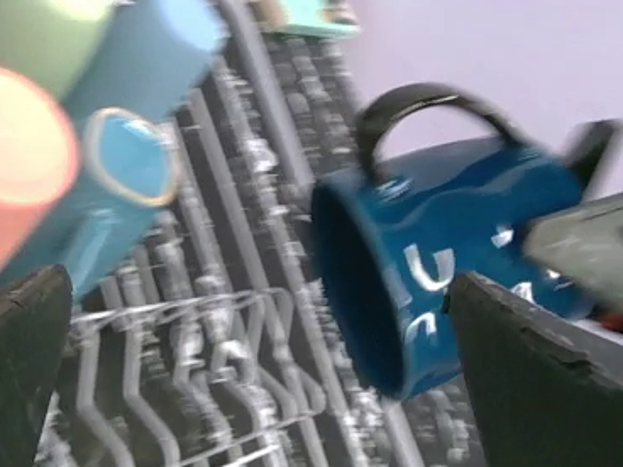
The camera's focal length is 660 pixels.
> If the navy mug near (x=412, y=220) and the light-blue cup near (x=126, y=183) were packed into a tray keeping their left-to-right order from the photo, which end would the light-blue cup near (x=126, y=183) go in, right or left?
left
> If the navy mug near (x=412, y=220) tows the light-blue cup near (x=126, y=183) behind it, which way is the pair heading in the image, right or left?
right
